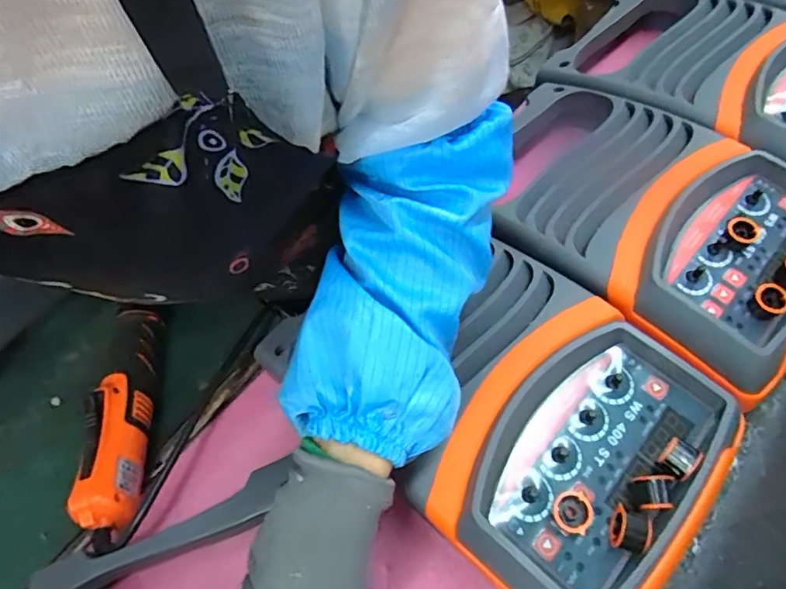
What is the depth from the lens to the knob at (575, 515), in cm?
32.9
